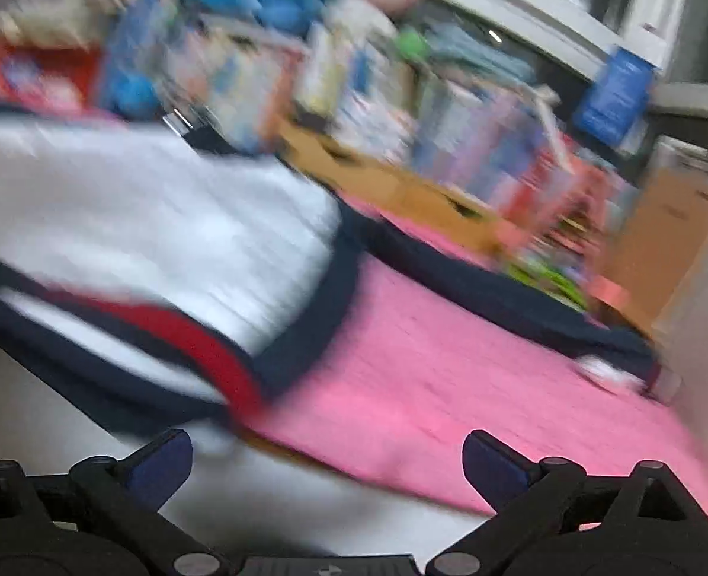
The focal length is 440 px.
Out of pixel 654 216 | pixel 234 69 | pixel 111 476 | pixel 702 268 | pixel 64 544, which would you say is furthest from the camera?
pixel 234 69

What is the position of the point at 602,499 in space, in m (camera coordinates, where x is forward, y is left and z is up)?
(0.073, -0.052, -0.042)

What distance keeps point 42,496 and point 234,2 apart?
33.26 inches

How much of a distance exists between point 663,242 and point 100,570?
29.13 inches

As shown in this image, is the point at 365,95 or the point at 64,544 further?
the point at 365,95

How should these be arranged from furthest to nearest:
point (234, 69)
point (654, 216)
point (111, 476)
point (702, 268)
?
1. point (234, 69)
2. point (654, 216)
3. point (702, 268)
4. point (111, 476)

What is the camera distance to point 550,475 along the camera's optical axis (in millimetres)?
80

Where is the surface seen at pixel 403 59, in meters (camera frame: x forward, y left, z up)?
(0.749, -0.095, 0.428)

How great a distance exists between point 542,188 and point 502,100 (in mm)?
176

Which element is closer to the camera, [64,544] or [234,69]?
[64,544]

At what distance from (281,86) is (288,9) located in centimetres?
15.5

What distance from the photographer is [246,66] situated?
2.368 ft

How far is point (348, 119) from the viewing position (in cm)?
72.7

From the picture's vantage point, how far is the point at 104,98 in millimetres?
671

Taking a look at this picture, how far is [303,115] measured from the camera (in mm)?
731

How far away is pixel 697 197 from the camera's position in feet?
1.726

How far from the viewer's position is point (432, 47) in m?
0.761

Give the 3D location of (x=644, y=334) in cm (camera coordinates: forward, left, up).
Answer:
(53.8, -41.9, -5.7)

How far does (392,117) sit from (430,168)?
0.114 metres

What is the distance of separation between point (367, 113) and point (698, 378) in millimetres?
653

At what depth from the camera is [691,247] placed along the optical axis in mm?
513

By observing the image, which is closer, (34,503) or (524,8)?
(34,503)

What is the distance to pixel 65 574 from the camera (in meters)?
0.041
